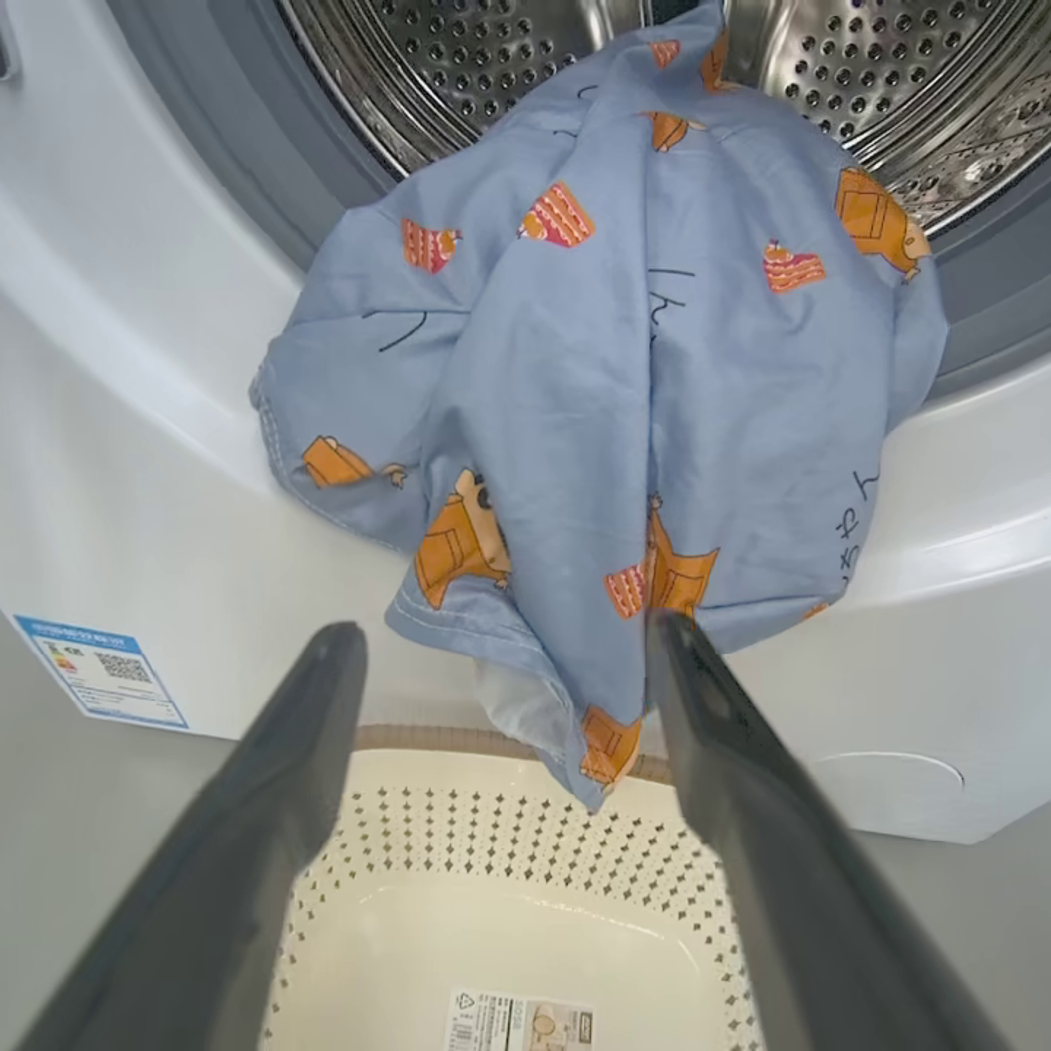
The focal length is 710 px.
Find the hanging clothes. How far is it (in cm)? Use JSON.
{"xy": [616, 365], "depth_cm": 20.7}
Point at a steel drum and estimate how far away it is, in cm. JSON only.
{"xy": [908, 73], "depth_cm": 45.3}
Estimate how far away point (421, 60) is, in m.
0.486
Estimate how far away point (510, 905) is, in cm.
41.3
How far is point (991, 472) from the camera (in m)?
0.246
